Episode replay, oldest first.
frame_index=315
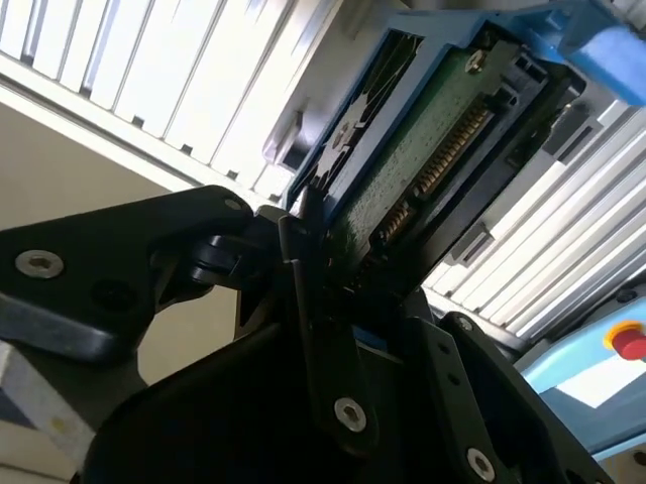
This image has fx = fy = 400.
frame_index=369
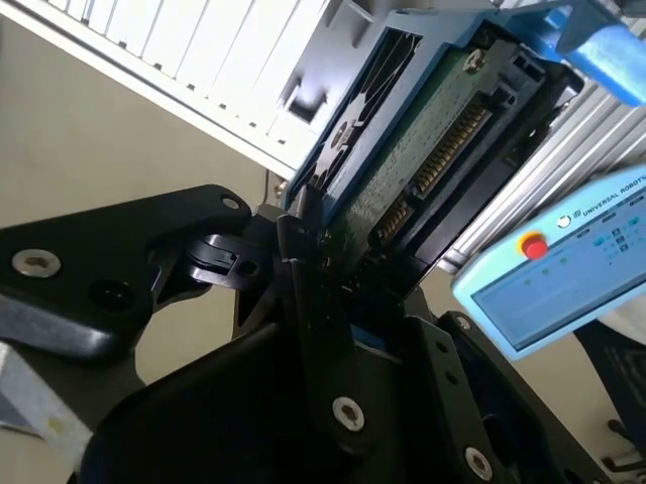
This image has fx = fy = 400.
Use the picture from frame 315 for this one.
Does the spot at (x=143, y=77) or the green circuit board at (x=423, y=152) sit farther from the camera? The spot at (x=143, y=77).
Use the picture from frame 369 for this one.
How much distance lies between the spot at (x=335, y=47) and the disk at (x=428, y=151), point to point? 37 cm.
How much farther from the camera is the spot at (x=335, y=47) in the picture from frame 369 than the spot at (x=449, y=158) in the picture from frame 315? 33 cm.
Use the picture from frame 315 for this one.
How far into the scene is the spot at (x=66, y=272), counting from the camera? 7 cm.
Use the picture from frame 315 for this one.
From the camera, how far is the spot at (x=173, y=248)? 10 cm.
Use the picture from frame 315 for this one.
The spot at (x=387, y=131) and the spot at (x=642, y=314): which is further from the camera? The spot at (x=642, y=314).
